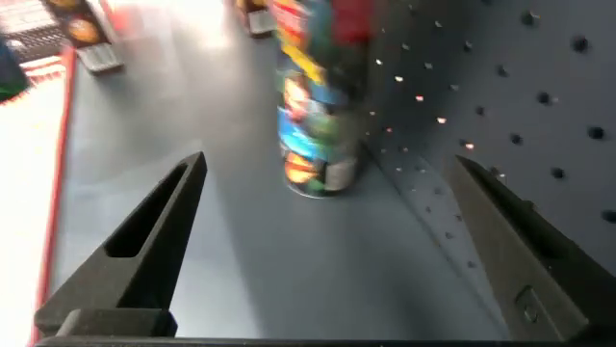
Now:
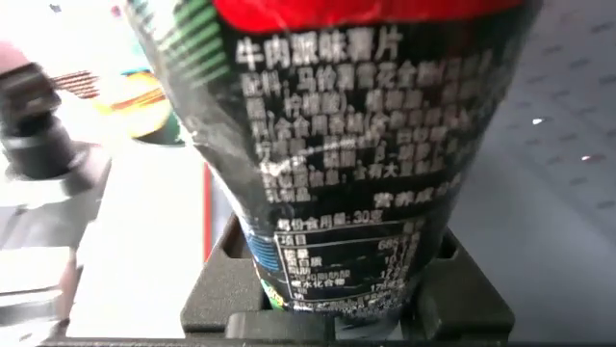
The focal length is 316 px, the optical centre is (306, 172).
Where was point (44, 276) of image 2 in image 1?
out of view
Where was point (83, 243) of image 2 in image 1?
out of view
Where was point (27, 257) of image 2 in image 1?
out of view
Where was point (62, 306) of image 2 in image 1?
out of view
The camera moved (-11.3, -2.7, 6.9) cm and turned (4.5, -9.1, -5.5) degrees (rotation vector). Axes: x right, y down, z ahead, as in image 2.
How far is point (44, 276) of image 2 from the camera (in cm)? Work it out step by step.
Match in image 1: out of view, so can't triangulate
Estimated depth ≈ 34.2 cm
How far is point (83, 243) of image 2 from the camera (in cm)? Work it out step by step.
Match in image 1: out of view, so can't triangulate
Estimated depth ≈ 38.0 cm
